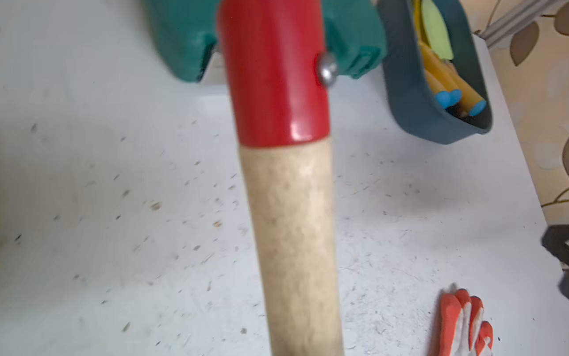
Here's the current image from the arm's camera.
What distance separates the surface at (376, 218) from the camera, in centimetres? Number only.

33.0

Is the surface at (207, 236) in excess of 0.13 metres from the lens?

Yes.

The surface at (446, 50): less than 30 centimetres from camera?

No.

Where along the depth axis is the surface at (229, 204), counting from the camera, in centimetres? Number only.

25.4

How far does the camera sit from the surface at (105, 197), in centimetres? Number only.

21.5

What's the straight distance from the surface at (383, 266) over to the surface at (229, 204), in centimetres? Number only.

17.9

